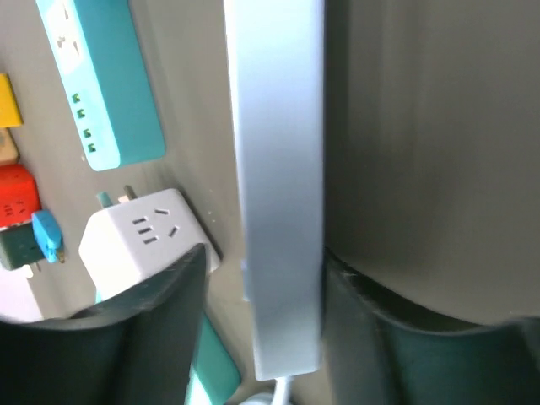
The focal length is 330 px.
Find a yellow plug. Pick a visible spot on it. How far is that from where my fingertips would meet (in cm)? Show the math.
Where the fingertips would meet: pixel (261, 250), depth ≈ 14.9 cm
Yellow plug: pixel (8, 149), depth ≈ 44.2 cm
Forward = object depth - fingertip depth = 44.2 - 14.9 = 29.3 cm
Right of the fingertips ≈ -34.9 cm
Down from the fingertips ≈ -9.5 cm
Total distance = √(forward² + right² + down²) = √(29.3² + (-34.9)² + (-9.5)²) = 46.5 cm
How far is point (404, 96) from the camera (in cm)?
10.9
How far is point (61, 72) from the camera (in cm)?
20.6
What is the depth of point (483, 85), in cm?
9.4
